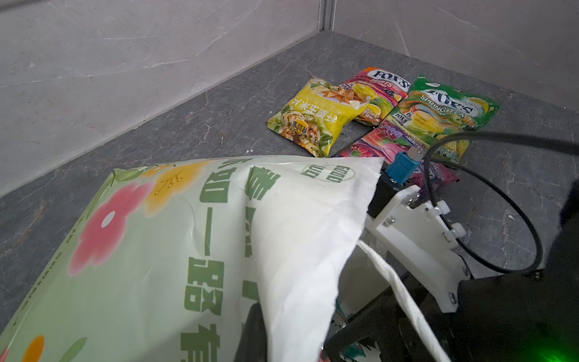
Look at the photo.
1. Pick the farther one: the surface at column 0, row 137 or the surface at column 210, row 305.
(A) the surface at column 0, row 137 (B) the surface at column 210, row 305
A
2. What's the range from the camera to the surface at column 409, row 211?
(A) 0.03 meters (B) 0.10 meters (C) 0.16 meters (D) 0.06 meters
C
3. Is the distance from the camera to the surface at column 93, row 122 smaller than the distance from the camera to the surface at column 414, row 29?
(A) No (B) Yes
B
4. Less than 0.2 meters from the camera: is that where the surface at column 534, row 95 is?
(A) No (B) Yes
A
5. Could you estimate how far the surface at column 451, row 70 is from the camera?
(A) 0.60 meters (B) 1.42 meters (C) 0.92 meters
A
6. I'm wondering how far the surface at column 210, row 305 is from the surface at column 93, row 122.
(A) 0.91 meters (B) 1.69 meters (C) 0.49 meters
C
